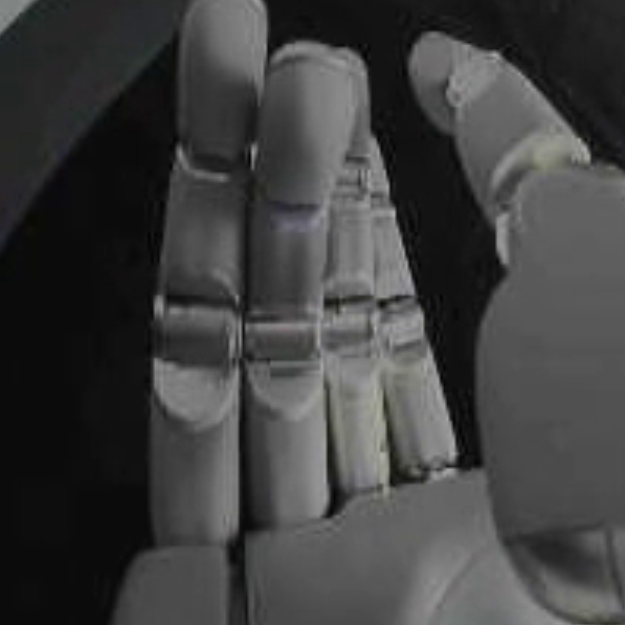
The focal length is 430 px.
Depth estimate for the surface at <614, 36>, please. [cm]
Somewhere near 95.3 centimeters.
Estimate how far from the lens the surface at <120, 45> is. [cm]
Its depth is about 20.7 centimeters.
Camera-to-surface at <557, 4> range in cm?
Maybe 90.7 centimeters.
Given the surface at <149, 17> and the surface at <478, 7>, return the one closer to the camera.
Should be the surface at <149, 17>.
How far is the surface at <566, 17> from me, looking through this camera in cm?
90.6 centimeters from the camera.
